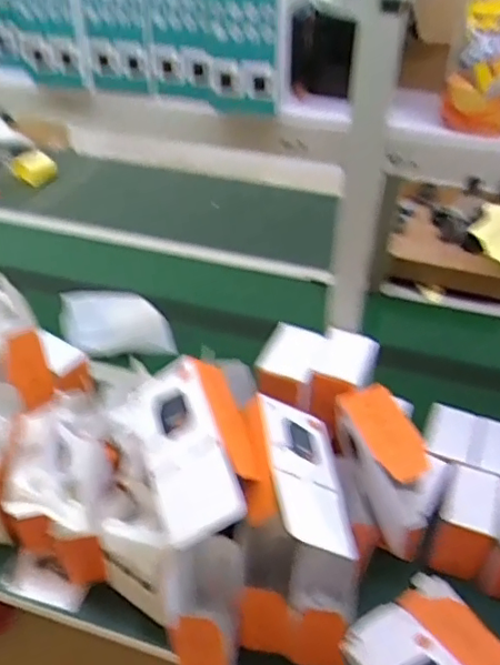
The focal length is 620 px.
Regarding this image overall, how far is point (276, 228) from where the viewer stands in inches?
56.15

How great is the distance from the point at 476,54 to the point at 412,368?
2.155ft

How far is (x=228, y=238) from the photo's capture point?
1493mm

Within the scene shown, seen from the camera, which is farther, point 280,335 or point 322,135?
point 280,335

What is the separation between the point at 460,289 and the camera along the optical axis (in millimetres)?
1246

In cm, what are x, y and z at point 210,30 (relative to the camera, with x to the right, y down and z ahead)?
(-4.4, -33.8, 71.2)

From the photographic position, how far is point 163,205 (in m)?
1.506

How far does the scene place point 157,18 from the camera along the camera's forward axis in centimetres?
73.5

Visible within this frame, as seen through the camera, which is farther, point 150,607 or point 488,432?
point 488,432

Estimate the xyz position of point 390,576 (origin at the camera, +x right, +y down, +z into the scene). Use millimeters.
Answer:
(185, 321, 806)

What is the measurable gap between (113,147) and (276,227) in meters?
1.333

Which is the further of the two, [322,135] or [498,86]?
[322,135]

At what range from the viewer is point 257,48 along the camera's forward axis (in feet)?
2.307

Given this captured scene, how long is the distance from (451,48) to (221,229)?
86.1cm

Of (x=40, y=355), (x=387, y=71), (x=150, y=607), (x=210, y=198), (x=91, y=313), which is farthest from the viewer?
(x=210, y=198)

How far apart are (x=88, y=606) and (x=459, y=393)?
72.1cm

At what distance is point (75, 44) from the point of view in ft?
2.549

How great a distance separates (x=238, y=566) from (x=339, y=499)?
133mm

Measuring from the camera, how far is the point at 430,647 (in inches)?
28.53

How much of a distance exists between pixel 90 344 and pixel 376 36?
2.495ft

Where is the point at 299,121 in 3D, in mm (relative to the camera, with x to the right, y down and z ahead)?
(60, -254, 762)

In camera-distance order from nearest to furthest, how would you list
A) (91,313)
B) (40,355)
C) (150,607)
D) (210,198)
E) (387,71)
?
(387,71) → (150,607) → (40,355) → (91,313) → (210,198)

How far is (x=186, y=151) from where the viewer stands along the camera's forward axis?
7.665 feet
